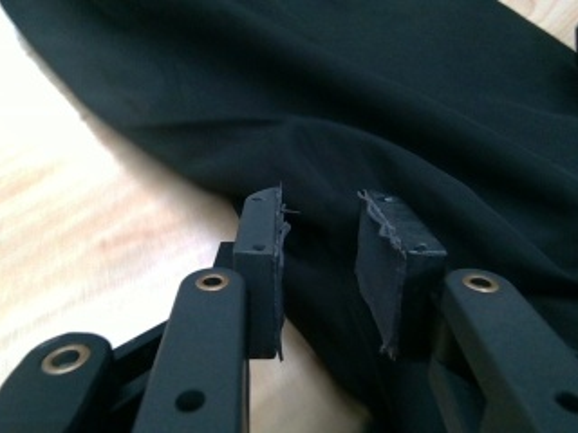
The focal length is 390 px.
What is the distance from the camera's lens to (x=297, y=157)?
0.512 feet

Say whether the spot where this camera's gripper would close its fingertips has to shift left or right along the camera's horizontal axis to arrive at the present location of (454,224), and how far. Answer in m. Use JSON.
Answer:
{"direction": "right", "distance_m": 0.055}

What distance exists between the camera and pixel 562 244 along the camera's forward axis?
0.513 feet

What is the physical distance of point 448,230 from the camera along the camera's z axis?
151 mm

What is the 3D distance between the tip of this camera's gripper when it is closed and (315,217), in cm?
2.7

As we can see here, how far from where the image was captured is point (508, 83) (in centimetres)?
20.3

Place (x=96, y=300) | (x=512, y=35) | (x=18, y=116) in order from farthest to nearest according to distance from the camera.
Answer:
1. (x=512, y=35)
2. (x=18, y=116)
3. (x=96, y=300)

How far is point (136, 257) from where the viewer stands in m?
0.137

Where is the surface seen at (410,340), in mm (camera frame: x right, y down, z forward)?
(25, 26, 82)

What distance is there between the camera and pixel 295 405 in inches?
4.77

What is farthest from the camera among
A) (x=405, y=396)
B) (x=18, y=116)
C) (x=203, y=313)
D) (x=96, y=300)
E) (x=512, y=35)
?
(x=512, y=35)

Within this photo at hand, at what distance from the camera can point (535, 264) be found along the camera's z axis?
0.139 meters

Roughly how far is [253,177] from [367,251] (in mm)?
65

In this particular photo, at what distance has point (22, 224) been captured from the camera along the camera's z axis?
0.138 meters

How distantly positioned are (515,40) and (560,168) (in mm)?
90

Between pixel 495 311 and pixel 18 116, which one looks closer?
pixel 495 311

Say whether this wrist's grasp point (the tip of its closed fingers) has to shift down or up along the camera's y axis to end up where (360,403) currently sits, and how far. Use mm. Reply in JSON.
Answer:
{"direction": "down", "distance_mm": 49}

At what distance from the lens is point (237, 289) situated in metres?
0.069

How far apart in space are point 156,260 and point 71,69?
10.4 centimetres

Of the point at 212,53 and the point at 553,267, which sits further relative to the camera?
the point at 212,53

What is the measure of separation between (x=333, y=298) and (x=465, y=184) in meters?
0.090

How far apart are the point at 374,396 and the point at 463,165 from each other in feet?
0.363

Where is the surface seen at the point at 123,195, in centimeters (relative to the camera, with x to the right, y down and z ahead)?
(-6.3, -0.8, 14.9)

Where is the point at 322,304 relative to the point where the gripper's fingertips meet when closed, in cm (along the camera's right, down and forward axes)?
(0.2, 2.4, 0.6)

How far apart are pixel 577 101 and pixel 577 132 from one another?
0.86 inches

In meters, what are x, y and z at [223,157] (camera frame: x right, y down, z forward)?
(-0.026, -0.023, 0.157)

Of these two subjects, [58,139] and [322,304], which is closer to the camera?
[322,304]
